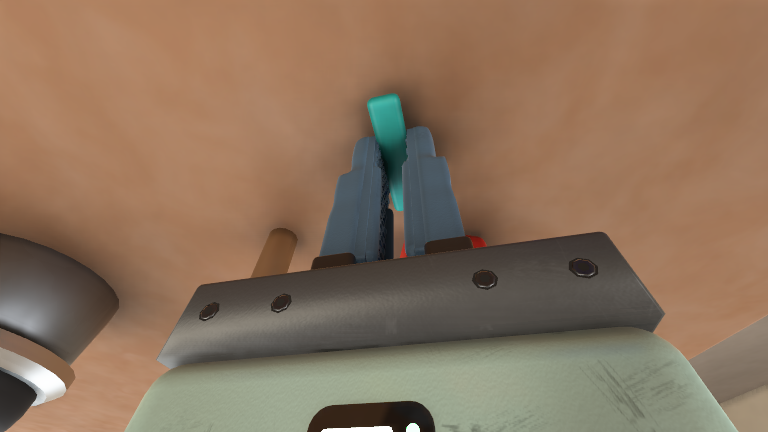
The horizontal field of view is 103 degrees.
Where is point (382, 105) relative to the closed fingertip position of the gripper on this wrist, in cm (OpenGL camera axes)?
(-0.7, 1.7, 2.3)

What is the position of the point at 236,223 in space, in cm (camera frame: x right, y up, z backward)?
(-9.1, -0.5, -19.0)

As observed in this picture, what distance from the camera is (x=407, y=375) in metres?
0.050

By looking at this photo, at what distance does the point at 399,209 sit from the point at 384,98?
0.059 metres

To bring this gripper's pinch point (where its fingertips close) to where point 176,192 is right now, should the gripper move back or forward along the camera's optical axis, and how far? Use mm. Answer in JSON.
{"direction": "forward", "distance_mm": 25}

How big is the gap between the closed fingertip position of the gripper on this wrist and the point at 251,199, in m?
0.089

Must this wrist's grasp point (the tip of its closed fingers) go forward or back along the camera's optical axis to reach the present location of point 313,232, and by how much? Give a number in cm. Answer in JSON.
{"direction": "forward", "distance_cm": 4.3}

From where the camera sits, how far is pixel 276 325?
2.50 inches

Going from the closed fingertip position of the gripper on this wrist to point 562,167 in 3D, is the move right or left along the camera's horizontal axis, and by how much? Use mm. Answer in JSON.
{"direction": "right", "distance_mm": 85}

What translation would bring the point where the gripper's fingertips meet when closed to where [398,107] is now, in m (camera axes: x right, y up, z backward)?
(0.000, 0.017, 0.022)

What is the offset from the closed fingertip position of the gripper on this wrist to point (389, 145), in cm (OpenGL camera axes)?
(-0.4, 0.4, 1.1)

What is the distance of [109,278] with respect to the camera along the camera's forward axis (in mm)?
230

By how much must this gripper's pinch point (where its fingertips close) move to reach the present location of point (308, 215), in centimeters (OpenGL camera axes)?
(-5.1, -2.8, -3.4)

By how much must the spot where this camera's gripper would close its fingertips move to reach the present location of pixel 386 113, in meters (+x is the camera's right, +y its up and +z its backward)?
(-0.005, 0.015, 0.021)

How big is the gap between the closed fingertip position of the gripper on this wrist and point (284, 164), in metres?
0.059

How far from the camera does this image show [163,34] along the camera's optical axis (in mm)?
124

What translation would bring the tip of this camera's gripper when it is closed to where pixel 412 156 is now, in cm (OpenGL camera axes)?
(0.5, -0.5, 3.0)

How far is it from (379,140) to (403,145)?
0.036 ft

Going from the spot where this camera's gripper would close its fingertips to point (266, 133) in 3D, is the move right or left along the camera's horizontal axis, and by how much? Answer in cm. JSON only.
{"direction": "left", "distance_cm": 6.3}
